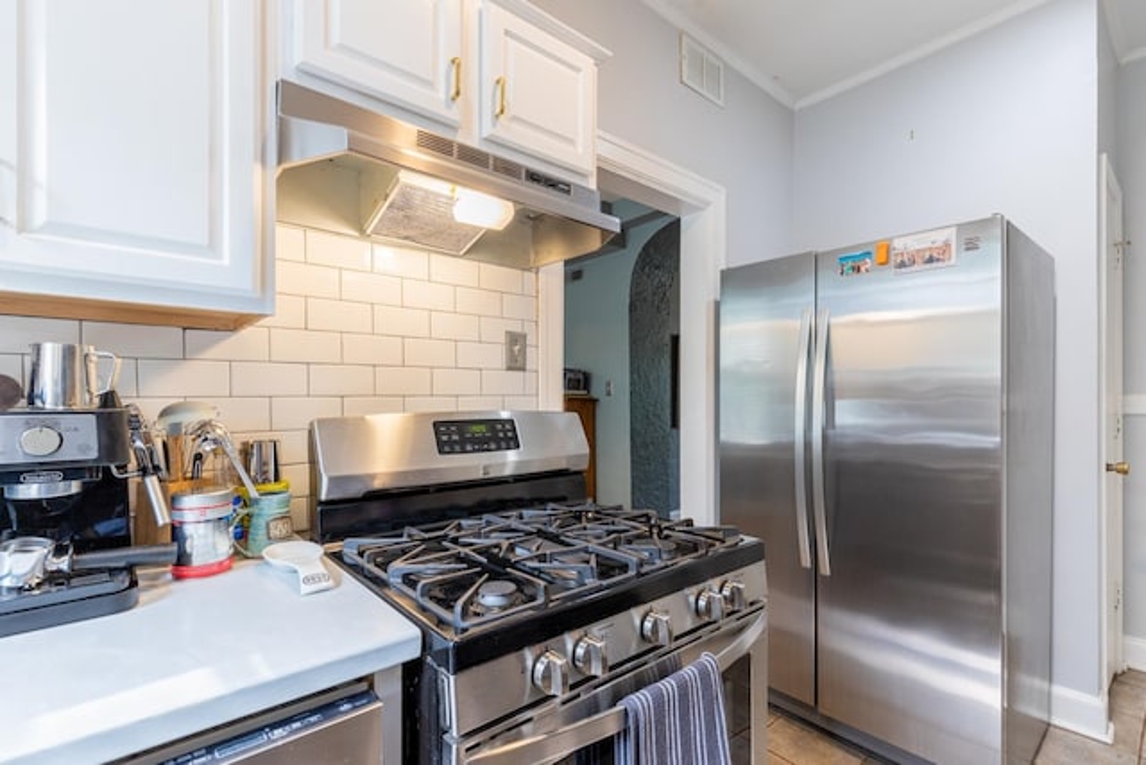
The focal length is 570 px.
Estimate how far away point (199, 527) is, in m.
1.032
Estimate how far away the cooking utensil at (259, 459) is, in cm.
125.1
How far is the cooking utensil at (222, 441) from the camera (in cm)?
110.7
